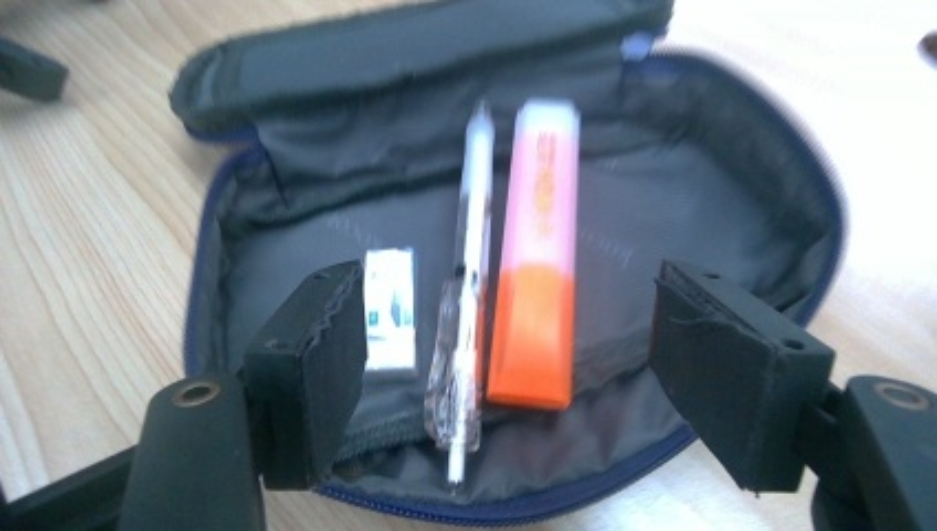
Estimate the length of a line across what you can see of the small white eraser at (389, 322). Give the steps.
True size ~ 4.4 cm
Opposite edges: (388, 248), (391, 377)
Apparent size = sqrt((391 - 388)**2 + (377 - 248)**2) = 129 px
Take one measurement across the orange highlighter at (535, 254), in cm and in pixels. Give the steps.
True size ~ 2.4 cm
Opposite edges: (503, 254), (576, 256)
Apparent size = sqrt((576 - 503)**2 + (256 - 254)**2) = 73 px
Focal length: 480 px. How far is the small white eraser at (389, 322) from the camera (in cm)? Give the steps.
Depth = focal length * true size / apparent size = 480 * 4.4 / 129 = 16.4 cm
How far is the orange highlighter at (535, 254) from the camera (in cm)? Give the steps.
Depth = focal length * true size / apparent size = 480 * 2.4 / 73 = 15.8 cm
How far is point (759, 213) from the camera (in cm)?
18.0
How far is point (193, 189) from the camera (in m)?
0.206
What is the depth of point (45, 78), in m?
0.224
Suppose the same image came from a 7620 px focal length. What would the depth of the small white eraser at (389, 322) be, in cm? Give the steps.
Depth = focal length * true size / apparent size = 7620 * 4.4 / 129 = 259.9 cm
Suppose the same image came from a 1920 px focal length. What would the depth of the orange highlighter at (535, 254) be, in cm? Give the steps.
Depth = focal length * true size / apparent size = 1920 * 2.4 / 73 = 63.1 cm
